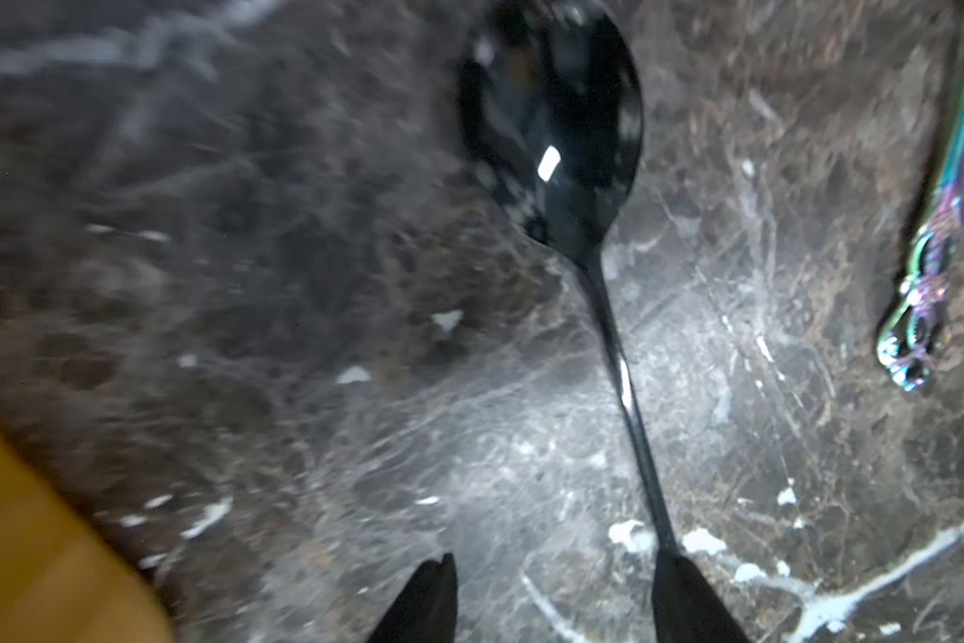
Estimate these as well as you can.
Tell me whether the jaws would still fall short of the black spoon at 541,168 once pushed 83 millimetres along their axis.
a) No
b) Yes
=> a
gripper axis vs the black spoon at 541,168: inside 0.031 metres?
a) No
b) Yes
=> a
